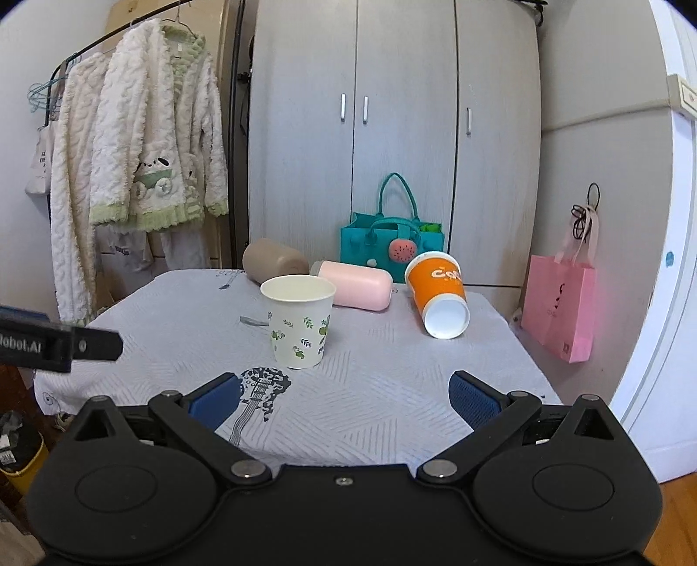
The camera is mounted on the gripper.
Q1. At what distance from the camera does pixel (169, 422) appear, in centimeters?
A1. Somewhere near 6.8 centimeters.

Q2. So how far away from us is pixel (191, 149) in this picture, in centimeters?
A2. Maybe 84.7 centimeters.

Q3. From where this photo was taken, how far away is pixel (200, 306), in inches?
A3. The camera is 17.6 inches from pixel (200, 306).

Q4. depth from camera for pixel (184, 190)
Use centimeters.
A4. Close to 77.2 centimeters.

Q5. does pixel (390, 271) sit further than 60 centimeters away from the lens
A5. yes

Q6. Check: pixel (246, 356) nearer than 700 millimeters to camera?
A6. yes

